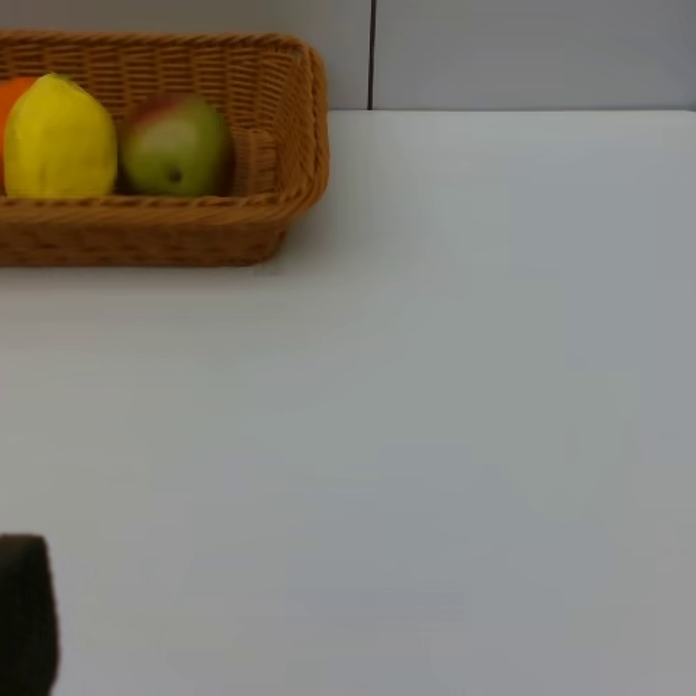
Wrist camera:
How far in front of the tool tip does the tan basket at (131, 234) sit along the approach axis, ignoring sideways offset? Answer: Roughly 41.0 centimeters.
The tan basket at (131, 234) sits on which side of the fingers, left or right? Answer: Left.
